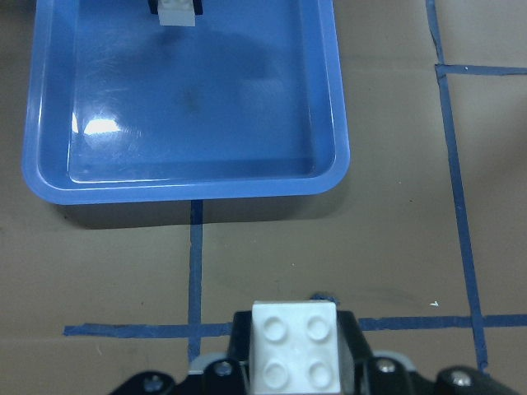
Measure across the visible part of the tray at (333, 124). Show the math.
True size ≈ 26.1 cm
Edge pixels: (26, 111), (345, 111)
Size in pixels = 345 − 26 = 319 px
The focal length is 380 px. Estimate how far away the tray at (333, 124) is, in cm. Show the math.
Distance = focal length × true size / size in pixels = 380 × 26.1 / 319 = 31.1 cm
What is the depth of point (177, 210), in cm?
32.9
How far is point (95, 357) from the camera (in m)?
0.297
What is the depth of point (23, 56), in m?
0.354
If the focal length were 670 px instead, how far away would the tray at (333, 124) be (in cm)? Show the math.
Distance = focal length × true size / size in pixels = 670 × 26.1 / 319 = 54.8 cm
